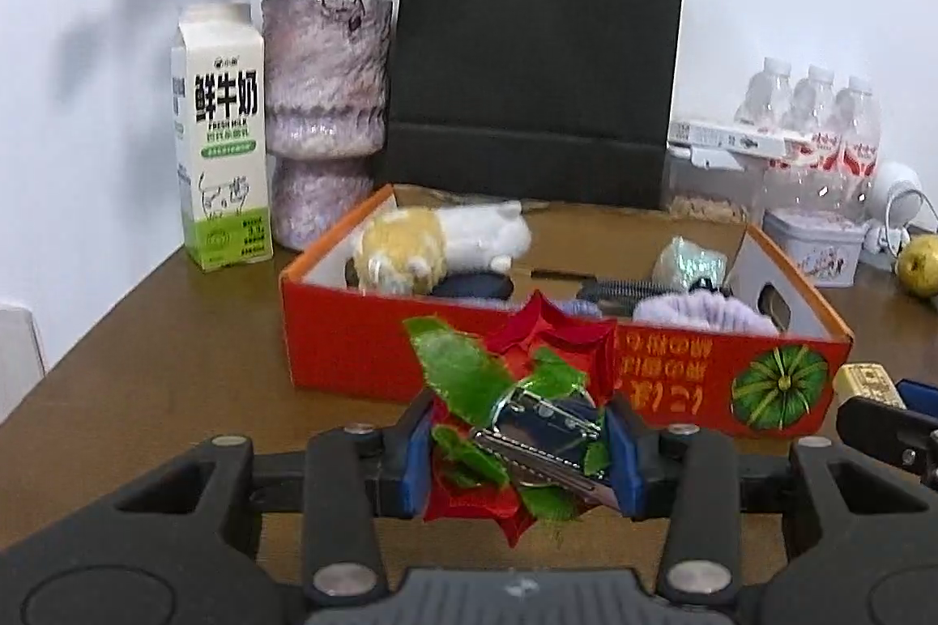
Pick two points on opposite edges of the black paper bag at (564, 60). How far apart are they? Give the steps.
Actual size ~ 25.6 cm
Opposite edges: (390, 43), (674, 72)
Apparent size = sqrt((674 - 390)**2 + (72 - 43)**2) = 285 px
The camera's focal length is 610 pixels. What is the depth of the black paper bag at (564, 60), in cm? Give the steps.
Distance = focal length * actual size / apparent size = 610 * 25.6 / 285 = 54.8 cm
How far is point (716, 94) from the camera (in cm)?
65.6
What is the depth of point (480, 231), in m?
0.430
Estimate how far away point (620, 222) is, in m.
0.527
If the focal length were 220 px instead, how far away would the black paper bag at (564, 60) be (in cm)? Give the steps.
Distance = focal length * actual size / apparent size = 220 * 25.6 / 285 = 19.8 cm
